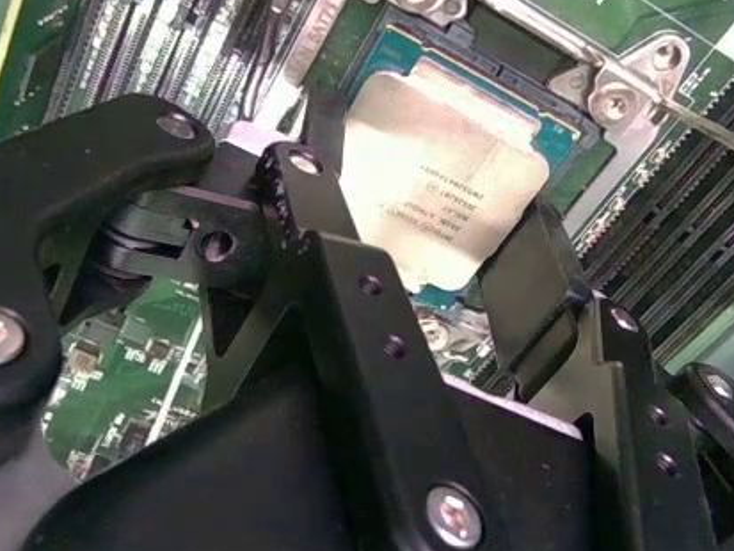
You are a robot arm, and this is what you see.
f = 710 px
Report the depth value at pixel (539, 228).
14.3 cm

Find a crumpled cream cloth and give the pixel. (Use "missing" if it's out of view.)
missing

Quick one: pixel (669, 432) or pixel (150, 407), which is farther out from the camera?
pixel (150, 407)

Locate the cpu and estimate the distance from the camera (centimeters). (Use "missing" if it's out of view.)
(448, 182), 14.6 cm

